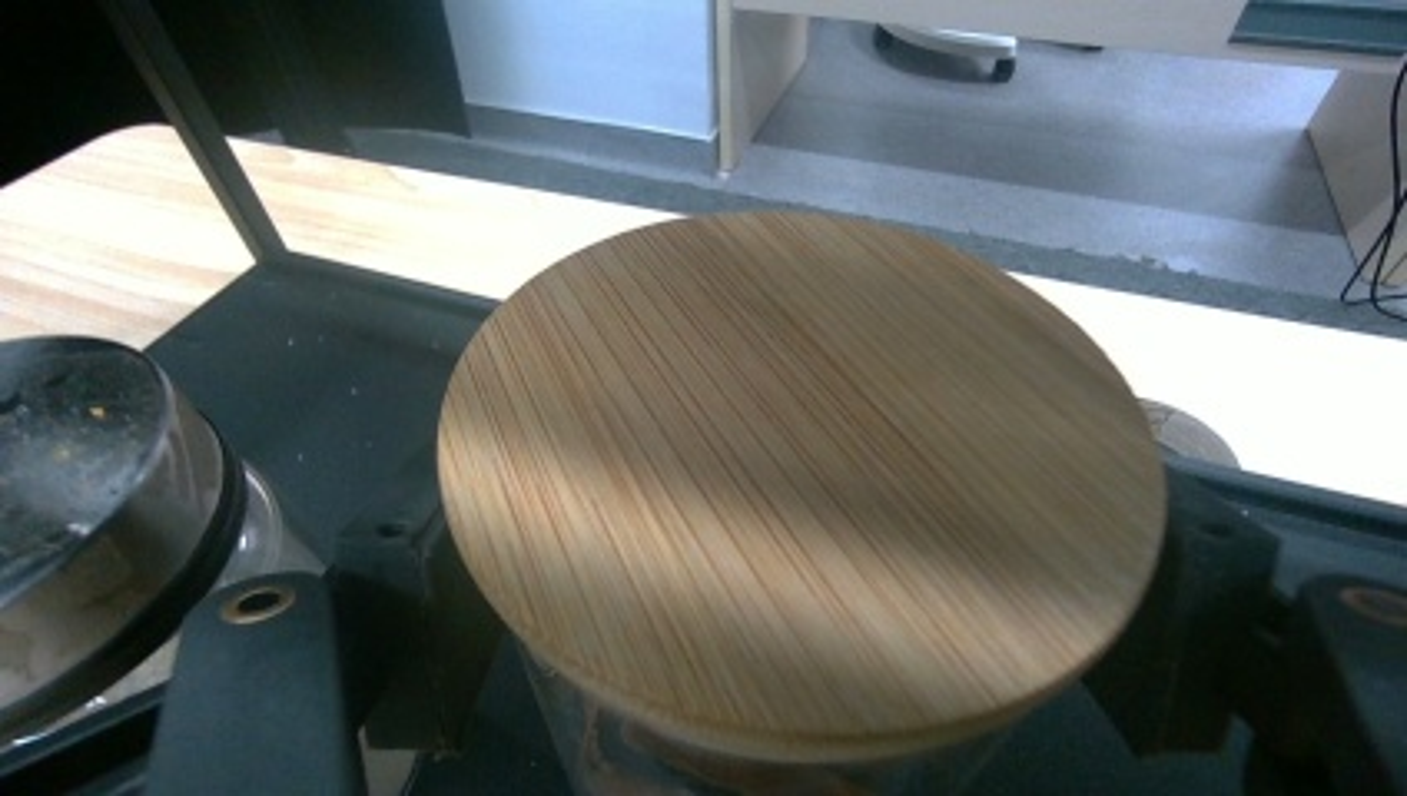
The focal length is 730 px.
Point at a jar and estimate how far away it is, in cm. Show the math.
Pixel: (798, 482)
Edge pixels: (469, 567), (1136, 404)
Size in pixels = √((1136 − 469)² + (567 − 404)²) = 687 px
True size ≈ 6.6 cm
Distance from the camera = focal length × true size / size in pixels = 730 × 6.6 / 687 = 7.0 cm
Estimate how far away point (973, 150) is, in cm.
154.1
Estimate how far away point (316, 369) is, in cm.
23.9
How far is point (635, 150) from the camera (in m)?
1.485
